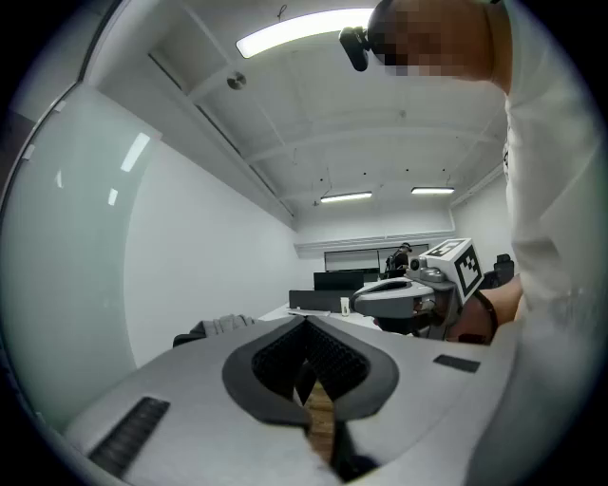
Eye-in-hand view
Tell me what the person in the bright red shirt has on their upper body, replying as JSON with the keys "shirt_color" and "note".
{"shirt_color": "white", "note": "The person's shirt is white, not bright red."}
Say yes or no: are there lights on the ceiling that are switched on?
Yes, several ceiling lights are on.
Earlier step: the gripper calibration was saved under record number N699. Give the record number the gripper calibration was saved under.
N699
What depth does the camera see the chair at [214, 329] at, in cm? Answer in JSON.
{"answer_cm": 26}
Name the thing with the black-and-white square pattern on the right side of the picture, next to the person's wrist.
a cube with fiducial markers
